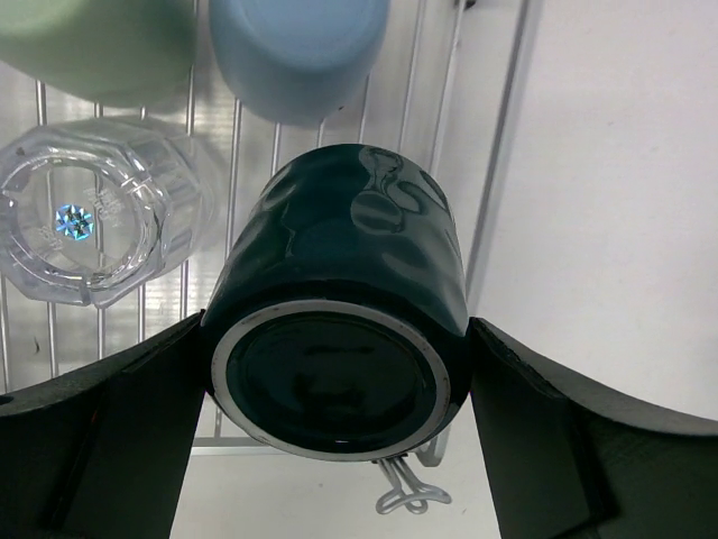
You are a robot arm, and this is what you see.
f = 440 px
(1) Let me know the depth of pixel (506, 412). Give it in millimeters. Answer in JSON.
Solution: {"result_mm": 107}
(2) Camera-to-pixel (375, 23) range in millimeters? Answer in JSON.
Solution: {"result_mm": 143}
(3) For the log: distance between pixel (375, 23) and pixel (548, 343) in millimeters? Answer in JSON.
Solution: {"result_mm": 324}
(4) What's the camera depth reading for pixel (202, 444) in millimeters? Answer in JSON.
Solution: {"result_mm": 271}
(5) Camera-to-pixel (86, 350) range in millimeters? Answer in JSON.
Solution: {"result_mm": 300}
